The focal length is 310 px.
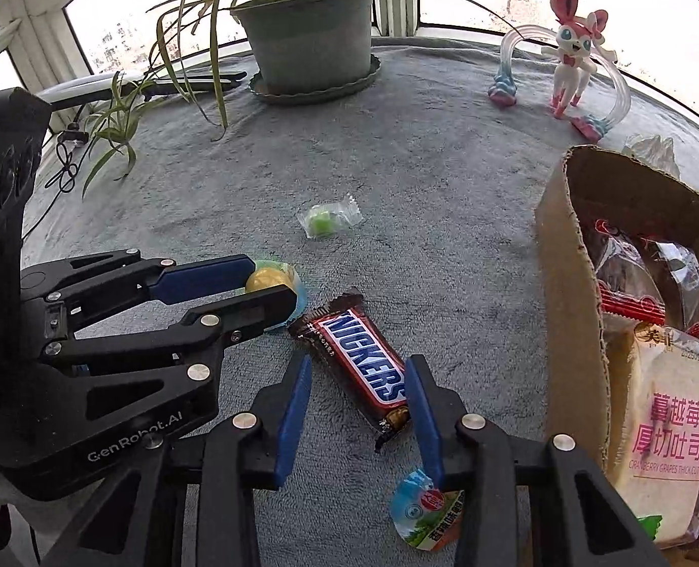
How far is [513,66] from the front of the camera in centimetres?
31.0

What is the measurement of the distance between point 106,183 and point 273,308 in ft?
1.024

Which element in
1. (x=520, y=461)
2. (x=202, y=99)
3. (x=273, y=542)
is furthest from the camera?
(x=202, y=99)

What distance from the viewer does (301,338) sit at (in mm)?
150

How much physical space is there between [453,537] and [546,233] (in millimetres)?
160

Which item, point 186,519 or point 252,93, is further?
point 252,93

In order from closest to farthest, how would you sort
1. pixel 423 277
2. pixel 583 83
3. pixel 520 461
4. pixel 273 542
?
pixel 520 461, pixel 273 542, pixel 423 277, pixel 583 83

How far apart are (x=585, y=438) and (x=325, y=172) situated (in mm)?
221

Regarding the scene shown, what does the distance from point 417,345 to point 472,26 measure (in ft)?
1.677

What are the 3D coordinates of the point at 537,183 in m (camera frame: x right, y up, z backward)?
(0.142, 0.076, -0.197)

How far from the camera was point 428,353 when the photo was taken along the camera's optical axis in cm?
14.7

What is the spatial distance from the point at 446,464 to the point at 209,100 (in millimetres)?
437

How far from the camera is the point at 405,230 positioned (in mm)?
185

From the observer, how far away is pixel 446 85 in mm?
282

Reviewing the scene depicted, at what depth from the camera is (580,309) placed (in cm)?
9.7

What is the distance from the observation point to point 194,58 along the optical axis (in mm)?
416

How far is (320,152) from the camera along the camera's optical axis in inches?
9.16

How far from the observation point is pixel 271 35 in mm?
217

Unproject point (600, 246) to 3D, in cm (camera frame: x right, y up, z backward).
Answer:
(11.9, 1.8, -11.2)

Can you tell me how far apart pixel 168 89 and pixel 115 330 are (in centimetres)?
37.6

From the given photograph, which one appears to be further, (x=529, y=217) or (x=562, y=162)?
(x=529, y=217)

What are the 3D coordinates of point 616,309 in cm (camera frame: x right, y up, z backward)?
(11.9, -1.2, -10.2)

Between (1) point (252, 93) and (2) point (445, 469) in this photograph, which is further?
(1) point (252, 93)
